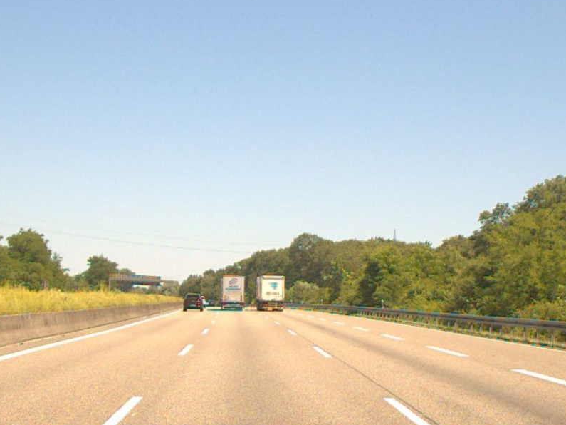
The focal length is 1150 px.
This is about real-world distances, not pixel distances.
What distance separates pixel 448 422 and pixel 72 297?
137ft

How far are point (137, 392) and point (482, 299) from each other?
47.9 meters

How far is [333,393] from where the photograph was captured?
1786 centimetres

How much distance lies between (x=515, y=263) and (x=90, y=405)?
41743mm

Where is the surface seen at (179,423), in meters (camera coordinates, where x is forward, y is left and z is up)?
(13.56, 1.23, -2.39)

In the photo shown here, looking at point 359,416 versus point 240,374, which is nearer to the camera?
point 359,416

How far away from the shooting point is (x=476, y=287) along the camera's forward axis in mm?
56197

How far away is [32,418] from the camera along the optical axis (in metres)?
13.8

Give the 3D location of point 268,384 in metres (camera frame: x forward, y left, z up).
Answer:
(19.41, 0.25, -2.78)

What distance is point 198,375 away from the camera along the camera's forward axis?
70.4ft

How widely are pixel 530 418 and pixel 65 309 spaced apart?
3397 cm

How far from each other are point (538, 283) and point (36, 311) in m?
25.2

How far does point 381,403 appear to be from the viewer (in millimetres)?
16186

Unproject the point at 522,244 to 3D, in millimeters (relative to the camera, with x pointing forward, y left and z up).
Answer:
(56941, -11821, -1499)

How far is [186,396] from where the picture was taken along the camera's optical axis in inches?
669

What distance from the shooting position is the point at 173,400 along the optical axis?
53.8 ft

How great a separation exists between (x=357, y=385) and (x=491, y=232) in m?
37.8

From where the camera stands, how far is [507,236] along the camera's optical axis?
5562 centimetres

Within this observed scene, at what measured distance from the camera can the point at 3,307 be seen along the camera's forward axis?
34.3 meters
